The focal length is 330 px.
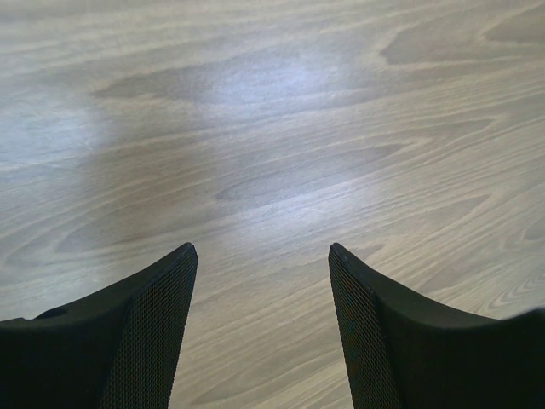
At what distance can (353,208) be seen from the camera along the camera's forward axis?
263 millimetres

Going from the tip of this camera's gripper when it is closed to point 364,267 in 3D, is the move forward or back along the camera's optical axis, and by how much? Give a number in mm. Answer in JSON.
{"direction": "back", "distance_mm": 38}

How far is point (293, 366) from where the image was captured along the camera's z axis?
0.909ft

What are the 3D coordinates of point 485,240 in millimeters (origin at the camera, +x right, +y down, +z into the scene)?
(218, 33, 341)

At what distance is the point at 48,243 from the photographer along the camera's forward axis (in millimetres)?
184

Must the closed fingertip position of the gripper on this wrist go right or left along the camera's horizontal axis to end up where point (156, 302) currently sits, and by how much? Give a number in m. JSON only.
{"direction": "left", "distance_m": 0.029}

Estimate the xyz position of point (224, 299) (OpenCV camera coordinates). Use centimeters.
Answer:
(-3.6, 6.5, 23.7)

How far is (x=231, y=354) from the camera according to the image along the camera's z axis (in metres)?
0.25

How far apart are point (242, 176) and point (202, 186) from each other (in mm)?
27

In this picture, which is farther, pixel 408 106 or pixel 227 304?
pixel 408 106

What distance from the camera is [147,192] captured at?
0.652ft

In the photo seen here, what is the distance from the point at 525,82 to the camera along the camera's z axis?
30.9 centimetres

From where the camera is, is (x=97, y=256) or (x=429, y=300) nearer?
(x=429, y=300)

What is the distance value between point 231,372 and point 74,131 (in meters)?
0.20

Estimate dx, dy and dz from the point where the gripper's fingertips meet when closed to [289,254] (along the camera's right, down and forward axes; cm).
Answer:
(1.8, 1.5, 10.0)

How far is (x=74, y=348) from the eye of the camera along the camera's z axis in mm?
60

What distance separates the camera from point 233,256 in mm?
231

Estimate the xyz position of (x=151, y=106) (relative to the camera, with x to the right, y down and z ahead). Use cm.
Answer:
(-7.0, -5.8, 18.9)

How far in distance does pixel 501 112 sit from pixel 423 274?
0.17 meters

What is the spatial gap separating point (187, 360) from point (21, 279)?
117 millimetres

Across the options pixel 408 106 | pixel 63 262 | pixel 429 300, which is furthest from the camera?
pixel 408 106

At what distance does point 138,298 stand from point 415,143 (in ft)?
0.82

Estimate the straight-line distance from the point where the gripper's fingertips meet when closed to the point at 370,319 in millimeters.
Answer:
72

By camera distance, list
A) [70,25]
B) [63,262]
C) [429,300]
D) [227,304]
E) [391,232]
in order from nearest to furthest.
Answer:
1. [429,300]
2. [70,25]
3. [63,262]
4. [227,304]
5. [391,232]

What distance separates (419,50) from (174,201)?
0.21 m

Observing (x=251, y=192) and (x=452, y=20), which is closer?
(x=251, y=192)

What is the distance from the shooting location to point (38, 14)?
160 millimetres
